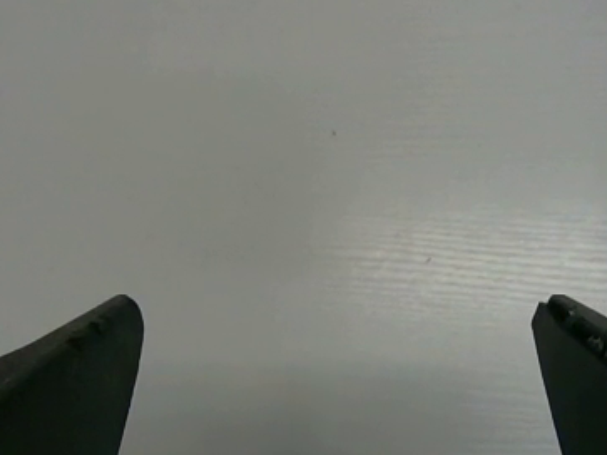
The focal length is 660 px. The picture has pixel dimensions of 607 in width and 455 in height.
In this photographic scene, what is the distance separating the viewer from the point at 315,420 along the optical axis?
33.3cm

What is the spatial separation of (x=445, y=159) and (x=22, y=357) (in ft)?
0.884

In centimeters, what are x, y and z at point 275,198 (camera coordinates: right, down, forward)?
(-1.5, -1.6, 35.1)

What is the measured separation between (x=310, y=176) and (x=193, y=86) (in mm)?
84

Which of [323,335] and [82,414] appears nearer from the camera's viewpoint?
[82,414]

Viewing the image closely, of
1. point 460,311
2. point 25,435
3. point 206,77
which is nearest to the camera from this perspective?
point 25,435

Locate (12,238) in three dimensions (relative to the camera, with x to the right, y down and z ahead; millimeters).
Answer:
(-158, 6, 368)

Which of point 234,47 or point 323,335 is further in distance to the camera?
point 234,47

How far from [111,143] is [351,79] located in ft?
0.450

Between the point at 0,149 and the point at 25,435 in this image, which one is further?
the point at 0,149

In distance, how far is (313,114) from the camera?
35.5 cm

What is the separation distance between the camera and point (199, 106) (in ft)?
1.196

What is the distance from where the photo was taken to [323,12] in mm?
363

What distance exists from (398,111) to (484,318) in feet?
0.385

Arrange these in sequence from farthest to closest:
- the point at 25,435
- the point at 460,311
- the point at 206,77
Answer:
the point at 206,77
the point at 460,311
the point at 25,435

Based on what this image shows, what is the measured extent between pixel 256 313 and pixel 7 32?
22.0 cm

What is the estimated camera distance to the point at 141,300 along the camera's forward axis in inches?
13.91

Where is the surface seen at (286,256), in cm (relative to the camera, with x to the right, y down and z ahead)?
(-0.8, 1.5, 34.6)

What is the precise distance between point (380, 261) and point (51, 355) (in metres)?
0.245

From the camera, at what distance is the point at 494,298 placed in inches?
12.96

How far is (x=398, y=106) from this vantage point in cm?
35.0

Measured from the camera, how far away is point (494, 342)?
12.86 inches

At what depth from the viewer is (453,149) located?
0.343m
